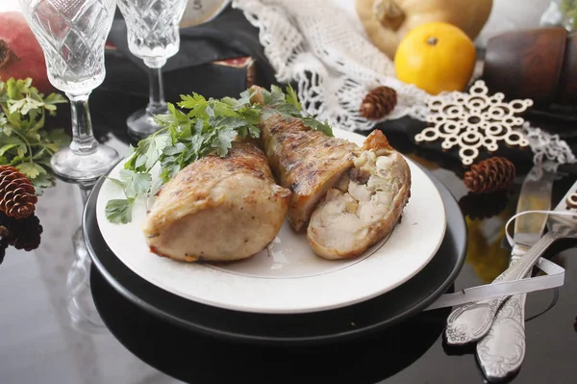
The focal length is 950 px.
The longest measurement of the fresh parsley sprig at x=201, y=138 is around 17.3 centimetres.
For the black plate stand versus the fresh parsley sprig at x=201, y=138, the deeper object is the fresh parsley sprig.
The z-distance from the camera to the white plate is 68.3 centimetres.
